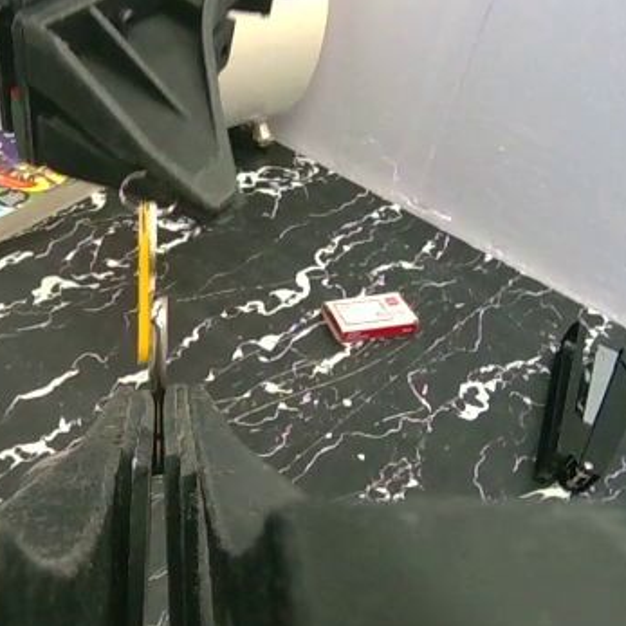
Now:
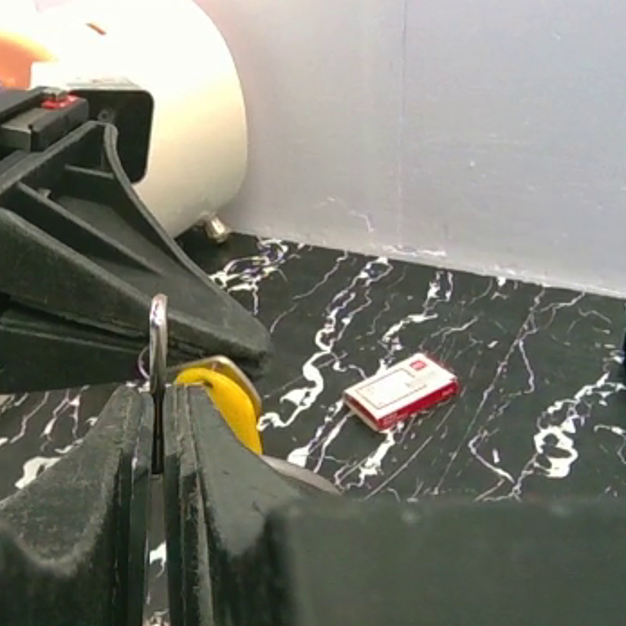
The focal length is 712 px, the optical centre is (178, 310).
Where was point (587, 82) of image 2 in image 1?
[622, 109]
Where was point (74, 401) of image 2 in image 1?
[97, 241]
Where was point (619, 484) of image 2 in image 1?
[510, 438]
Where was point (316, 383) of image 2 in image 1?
[303, 289]
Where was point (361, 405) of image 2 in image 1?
[334, 317]
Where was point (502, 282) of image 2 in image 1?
[488, 259]
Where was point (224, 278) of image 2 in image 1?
[255, 179]
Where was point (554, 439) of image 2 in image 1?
[476, 391]
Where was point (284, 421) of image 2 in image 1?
[267, 310]
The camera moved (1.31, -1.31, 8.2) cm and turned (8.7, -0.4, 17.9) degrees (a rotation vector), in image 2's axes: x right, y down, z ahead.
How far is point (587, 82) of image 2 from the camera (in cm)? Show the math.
In image 1: (622, 109)
Lens distortion: too large to triangulate
Estimated depth ~ 50.2 cm
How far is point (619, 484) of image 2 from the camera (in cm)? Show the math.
In image 1: (510, 438)
Lens distortion: too large to triangulate
Estimated depth ~ 41.0 cm
